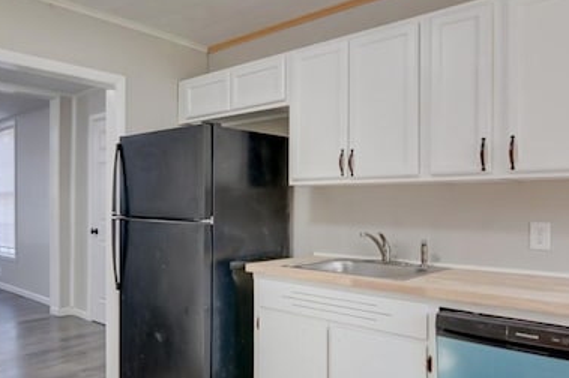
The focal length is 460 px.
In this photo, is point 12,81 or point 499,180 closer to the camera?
point 499,180

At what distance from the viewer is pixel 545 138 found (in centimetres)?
207

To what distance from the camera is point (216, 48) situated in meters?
3.72

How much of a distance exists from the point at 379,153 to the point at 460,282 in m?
0.76

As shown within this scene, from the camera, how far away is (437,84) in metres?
2.32

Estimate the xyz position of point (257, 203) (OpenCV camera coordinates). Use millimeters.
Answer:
(-180, 90, 2845)

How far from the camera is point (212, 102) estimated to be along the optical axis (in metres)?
3.20

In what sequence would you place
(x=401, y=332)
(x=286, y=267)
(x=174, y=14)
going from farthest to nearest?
(x=174, y=14) → (x=286, y=267) → (x=401, y=332)

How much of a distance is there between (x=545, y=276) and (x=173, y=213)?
1908mm

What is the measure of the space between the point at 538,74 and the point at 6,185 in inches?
261

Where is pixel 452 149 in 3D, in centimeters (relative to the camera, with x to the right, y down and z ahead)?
(77, -18, 228)

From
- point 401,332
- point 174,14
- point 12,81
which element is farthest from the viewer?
point 12,81

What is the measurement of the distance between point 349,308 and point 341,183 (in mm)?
719

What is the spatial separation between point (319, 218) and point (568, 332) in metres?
1.57

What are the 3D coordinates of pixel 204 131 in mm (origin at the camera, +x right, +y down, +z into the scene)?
(-458, -325, 2555)

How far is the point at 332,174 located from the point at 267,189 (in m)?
0.48

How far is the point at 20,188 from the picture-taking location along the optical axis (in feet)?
19.4

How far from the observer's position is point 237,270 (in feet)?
8.88

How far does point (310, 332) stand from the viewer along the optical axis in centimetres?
234

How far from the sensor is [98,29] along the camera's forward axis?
9.62ft

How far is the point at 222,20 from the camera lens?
10.5 feet

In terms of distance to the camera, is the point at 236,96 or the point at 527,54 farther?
the point at 236,96
